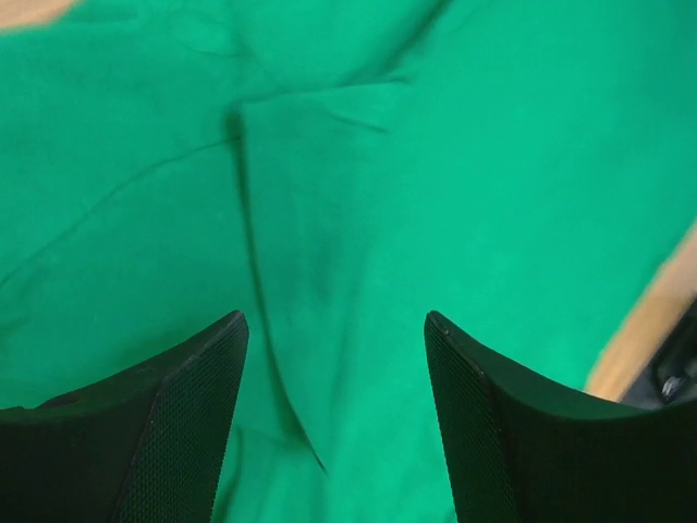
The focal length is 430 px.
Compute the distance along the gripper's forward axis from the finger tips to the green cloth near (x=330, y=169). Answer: 7.9cm forward.
